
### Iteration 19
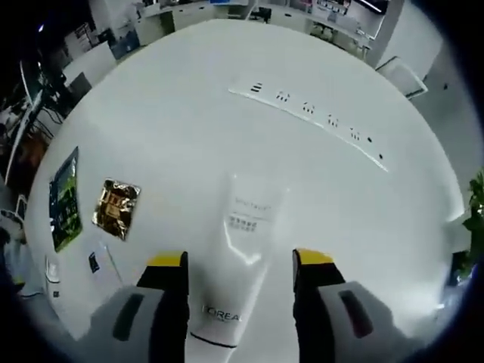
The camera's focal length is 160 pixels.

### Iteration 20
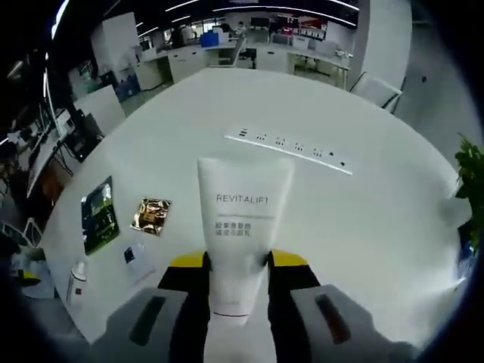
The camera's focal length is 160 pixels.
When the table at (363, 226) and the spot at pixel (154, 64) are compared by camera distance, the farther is the spot at pixel (154, 64).
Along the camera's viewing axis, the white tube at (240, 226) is 91 mm out.
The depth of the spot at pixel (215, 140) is 337 mm.
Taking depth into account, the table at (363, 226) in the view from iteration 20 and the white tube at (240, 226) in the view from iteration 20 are 243 mm apart.
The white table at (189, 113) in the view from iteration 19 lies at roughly 191 mm from the camera.
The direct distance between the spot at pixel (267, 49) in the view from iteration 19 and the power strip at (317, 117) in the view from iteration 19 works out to 250 mm.
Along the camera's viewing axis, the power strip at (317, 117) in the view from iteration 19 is 197 mm out.
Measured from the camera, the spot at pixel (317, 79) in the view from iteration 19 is 241 mm away.
